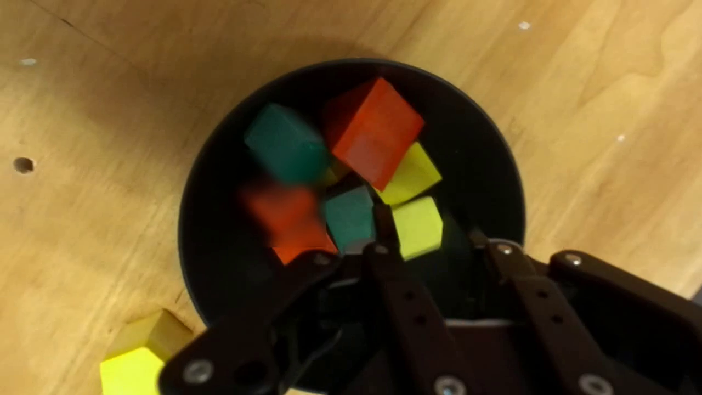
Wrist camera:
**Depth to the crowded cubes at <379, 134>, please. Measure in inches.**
7.3 inches

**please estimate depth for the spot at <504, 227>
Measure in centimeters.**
20.8 centimeters

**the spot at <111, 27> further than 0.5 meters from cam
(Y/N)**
N

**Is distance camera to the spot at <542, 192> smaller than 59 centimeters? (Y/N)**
Y

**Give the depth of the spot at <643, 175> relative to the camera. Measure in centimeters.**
28.8 centimeters

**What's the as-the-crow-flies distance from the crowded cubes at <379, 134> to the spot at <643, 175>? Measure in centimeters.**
22.1 centimeters

